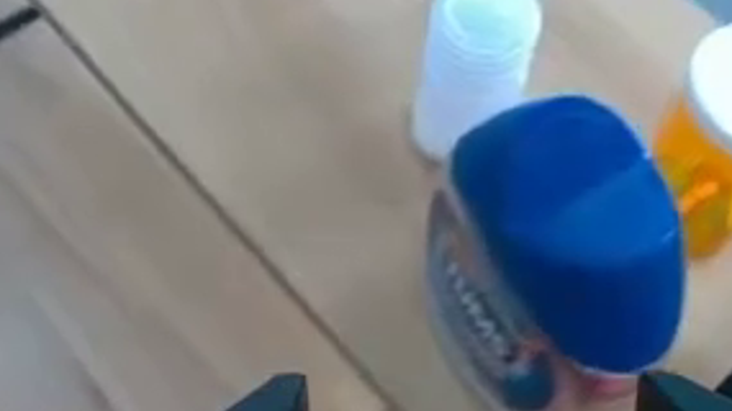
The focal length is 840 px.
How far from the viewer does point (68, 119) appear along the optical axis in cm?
46.2

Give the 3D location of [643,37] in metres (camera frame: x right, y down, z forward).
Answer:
(0.106, -0.063, 0.316)

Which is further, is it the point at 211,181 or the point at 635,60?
the point at 635,60

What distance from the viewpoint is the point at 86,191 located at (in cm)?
44.0

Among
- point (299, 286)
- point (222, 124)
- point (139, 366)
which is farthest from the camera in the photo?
point (139, 366)

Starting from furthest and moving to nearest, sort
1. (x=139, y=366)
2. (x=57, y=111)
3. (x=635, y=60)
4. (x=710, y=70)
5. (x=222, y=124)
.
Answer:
(x=57, y=111)
(x=139, y=366)
(x=635, y=60)
(x=222, y=124)
(x=710, y=70)

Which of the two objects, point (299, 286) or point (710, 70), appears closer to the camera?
point (710, 70)

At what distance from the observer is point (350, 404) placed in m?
0.391

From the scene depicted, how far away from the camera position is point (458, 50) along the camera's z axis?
0.237 m

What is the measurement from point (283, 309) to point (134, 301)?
7.2 centimetres

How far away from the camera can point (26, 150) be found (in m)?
0.450

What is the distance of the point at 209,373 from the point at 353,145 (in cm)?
16.4

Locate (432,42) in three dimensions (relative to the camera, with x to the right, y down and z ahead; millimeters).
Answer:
(20, -47, 244)

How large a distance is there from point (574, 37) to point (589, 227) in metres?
0.162

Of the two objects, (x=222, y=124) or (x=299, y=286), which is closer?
(x=299, y=286)

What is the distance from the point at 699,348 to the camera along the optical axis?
0.254 m

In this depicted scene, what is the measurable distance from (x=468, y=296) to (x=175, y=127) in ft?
0.427

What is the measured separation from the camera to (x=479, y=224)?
0.183 meters

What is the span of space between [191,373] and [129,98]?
0.155m

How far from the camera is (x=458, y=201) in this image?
193 mm

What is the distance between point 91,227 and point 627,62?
27.3cm

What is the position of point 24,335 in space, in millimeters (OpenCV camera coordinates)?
(-162, 62, 400)

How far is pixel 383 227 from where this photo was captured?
270 millimetres
